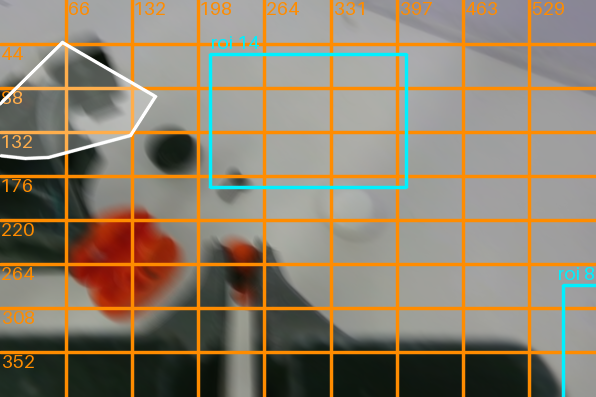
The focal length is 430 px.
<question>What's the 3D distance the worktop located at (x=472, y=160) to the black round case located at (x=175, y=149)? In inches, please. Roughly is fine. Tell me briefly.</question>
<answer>About 12 inches, straight-line.</answer>
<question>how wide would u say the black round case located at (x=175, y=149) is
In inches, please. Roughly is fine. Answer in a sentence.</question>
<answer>That'd be about 2 inches.</answer>
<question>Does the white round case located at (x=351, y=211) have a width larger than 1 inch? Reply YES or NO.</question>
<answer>YES</answer>
